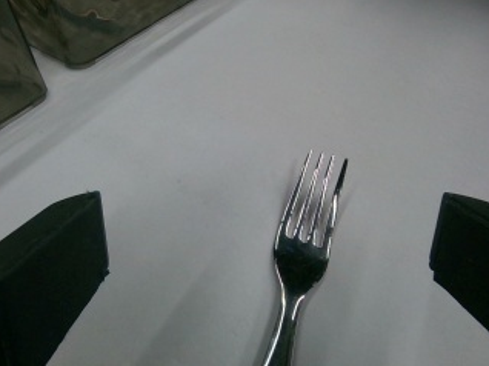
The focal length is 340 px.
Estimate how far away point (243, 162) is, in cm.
17.4
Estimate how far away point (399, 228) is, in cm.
15.7
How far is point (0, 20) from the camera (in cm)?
15.1
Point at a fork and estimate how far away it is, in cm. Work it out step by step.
Position in the image: (302, 245)
Endpoints: (275, 255), (326, 265)
Apparent size = √((326 - 275)² + (265 - 255)²) = 52 px
Physical size ≈ 2.2 cm
Distance = focal length · physical size / apparent size = 340 · 2.2 / 52 = 14.4 cm
